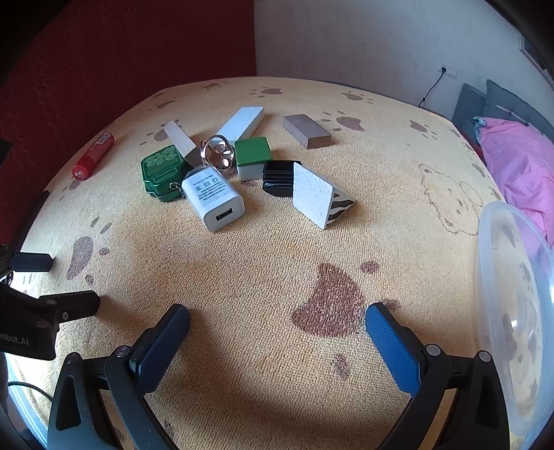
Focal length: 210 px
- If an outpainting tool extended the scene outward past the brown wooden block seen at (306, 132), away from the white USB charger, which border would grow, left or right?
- Right.
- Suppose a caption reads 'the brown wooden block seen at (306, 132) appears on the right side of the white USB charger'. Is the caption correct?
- Yes.
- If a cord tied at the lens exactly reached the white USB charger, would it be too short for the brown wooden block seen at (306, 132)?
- Yes.
